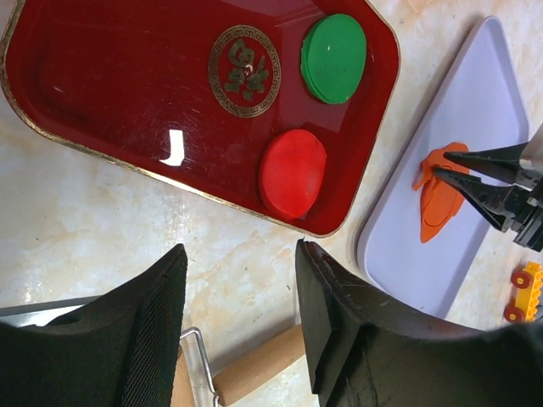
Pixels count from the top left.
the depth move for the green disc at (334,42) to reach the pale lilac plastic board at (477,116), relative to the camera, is farther
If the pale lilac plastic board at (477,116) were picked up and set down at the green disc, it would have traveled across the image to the left.
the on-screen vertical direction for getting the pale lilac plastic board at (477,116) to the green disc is up
